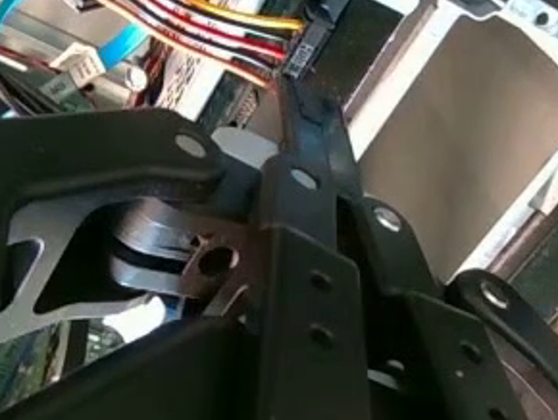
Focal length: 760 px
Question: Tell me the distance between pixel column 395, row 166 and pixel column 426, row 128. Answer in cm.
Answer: 2 cm

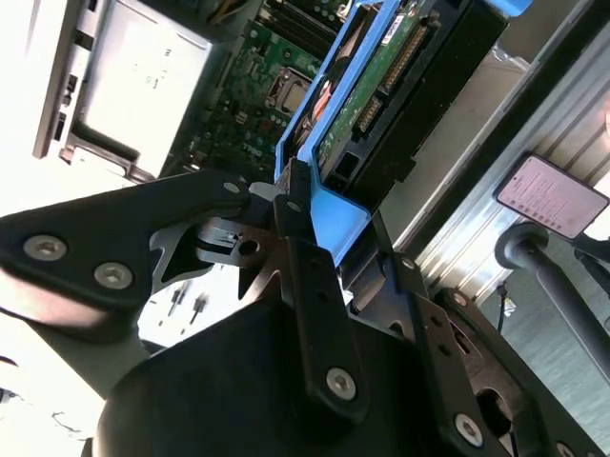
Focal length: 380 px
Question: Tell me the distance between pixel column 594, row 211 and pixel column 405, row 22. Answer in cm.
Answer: 57 cm

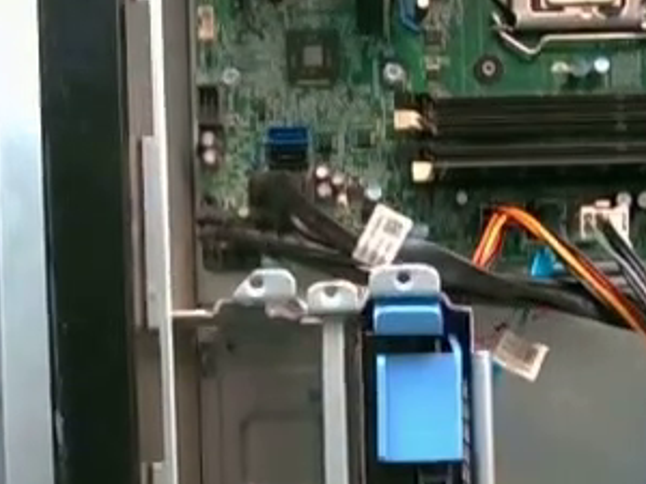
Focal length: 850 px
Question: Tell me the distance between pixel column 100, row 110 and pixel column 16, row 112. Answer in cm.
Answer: 20 cm

